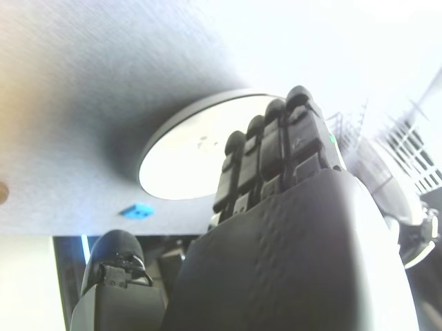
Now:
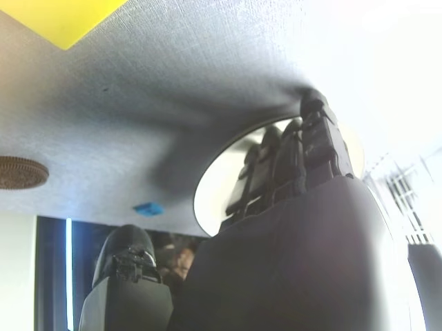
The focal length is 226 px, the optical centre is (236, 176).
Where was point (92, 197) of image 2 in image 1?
[69, 207]
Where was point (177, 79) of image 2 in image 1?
[63, 56]
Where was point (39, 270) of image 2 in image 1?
[64, 294]
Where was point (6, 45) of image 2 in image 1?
out of view
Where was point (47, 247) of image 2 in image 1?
[67, 272]
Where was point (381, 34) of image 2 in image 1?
out of view
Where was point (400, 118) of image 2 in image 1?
[339, 44]
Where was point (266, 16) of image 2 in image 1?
out of view
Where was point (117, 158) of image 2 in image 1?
[63, 158]
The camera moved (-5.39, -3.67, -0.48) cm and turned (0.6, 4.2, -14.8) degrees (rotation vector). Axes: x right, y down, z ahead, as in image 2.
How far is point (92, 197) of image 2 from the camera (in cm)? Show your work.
Match in image 1: (69, 207)
Lens distortion: small
Corrected for the turn = (69, 207) rotated by (-0.6, -4.2, 14.8) degrees = (39, 163)
Shift in x = 39 − 92 = -53 px
Pixels from centre = 39 − 236 = -197 px
Depth = (focal length × move right − pixels from centre × move ahead) / shift = (226 × (-5.39) − (-197) × (-0.48)) / (-53) = (-1218.14 − 94.56) / (-53) = -1312.7 / (-53) = 24.8 cm
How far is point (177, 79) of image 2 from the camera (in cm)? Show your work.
Match in image 1: (63, 56)
Lens distortion: small
Corrected for the turn = (63, 56) rotated by (-0.6, -4.2, 14.8) degrees = (76, 8)
Shift in x = 76 − 177 = -101 px
Pixels from centre = 76 − 236 = -160 px
Depth = (focal length × move right − pixels from centre × move ahead) / shift = (226 × (-5.39) − (-160) × (-0.48)) / (-101) = (-1218.14 − 76.8) / (-101) = -1294.94 / (-101) = 12.8 cm
